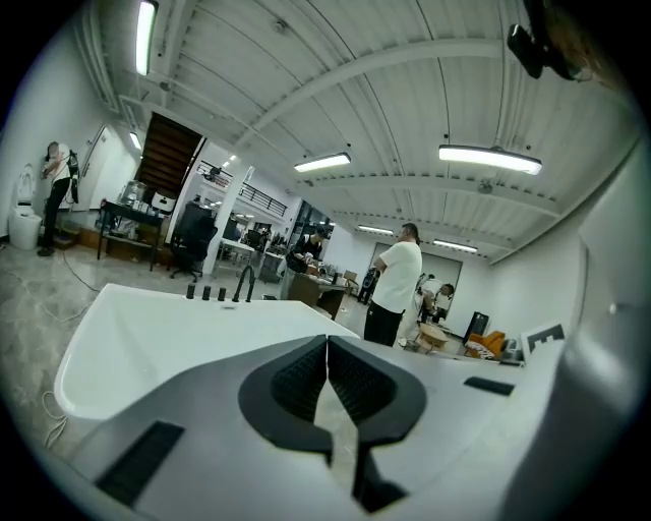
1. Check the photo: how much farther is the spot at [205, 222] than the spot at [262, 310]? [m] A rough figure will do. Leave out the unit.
1.5
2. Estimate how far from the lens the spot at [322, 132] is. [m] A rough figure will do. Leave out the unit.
2.0
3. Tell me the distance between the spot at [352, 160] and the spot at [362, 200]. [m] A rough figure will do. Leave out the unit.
1.6
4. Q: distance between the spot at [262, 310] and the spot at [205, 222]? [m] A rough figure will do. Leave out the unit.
2.6
